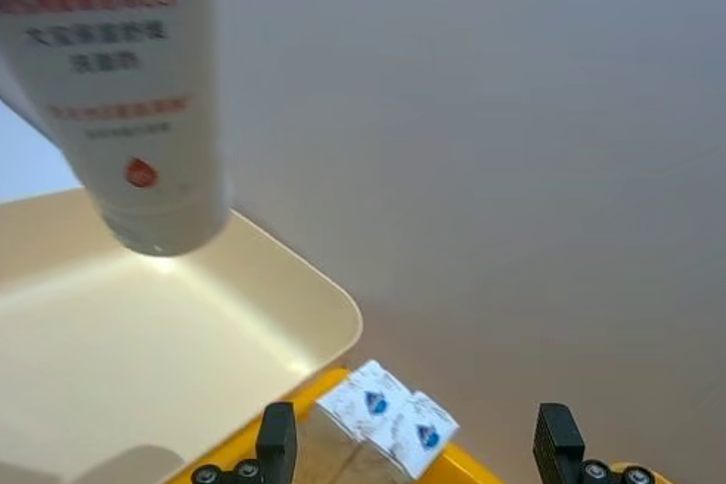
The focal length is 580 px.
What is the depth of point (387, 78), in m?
0.39
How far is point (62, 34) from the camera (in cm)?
12.9
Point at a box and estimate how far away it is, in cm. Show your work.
Pixel: (371, 394)
Opposite edges: (309, 417), (352, 453)
Span in pixels = sqrt((352 - 309)**2 + (453 - 417)**2) = 56 px
True span ~ 3.2 cm
Depth = focal length * true span / span in pixels = 580 * 3.2 / 56 = 33.1 cm
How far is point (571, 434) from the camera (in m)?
0.16
